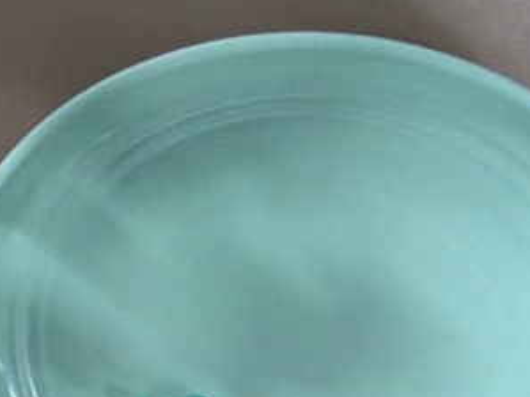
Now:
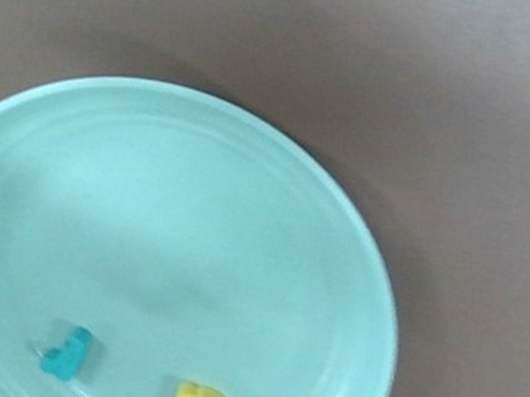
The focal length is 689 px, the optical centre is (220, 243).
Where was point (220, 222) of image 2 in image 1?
[445, 282]
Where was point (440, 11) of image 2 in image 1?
out of view
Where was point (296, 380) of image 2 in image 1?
out of view
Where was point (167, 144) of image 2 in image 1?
[398, 162]
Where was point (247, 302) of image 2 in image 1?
[451, 394]
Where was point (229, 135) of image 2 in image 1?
[507, 163]
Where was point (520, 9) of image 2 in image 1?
out of view
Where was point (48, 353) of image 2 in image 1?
out of view
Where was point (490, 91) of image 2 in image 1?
out of view
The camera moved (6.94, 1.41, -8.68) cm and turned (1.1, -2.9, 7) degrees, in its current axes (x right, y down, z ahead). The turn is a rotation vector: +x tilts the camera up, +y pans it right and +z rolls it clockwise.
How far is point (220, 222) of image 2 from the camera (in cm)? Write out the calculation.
Same point in image 1: (445, 282)
Lens distortion: small
Corrected for the turn = (445, 282) rotated by (-1.1, 2.9, -7) degrees = (488, 266)
Disparity in x = 488 - 220 = 268 px
Pixels from centre = 488 - 220 = 268 px
Depth = (focal length · move right - pixels from centre · move ahead) / disparity = (689 · 6.94 - 268 · (-8.68)) / 268 = (4781.66 - (-2326.24)) / 268 = 7107.9 / 268 = 26.5 cm
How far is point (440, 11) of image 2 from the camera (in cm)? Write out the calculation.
Same point in image 1: out of view, so can't triangulate
Estimated depth ≈ 22.8 cm
